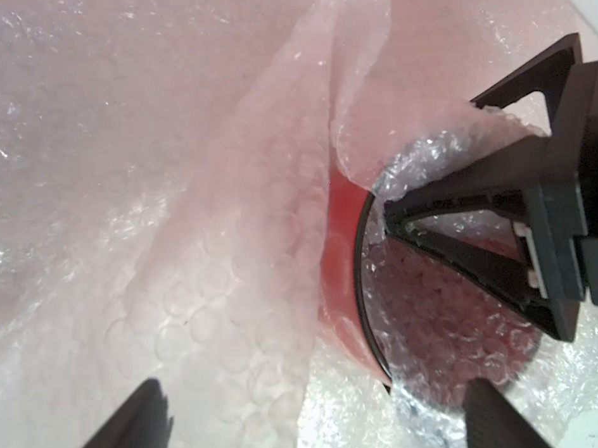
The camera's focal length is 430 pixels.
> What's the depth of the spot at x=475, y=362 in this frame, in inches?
Its depth is about 6.2 inches.
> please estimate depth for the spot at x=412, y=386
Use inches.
That's 5.7 inches.
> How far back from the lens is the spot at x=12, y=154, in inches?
The camera is 6.8 inches from the spot at x=12, y=154.
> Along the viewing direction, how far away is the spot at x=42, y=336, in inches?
Its depth is about 7.2 inches.
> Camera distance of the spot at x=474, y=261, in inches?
Maybe 6.3 inches.
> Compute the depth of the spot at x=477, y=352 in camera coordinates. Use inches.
6.3 inches, roughly.
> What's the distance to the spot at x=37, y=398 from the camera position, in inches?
Somewhere near 7.2 inches.
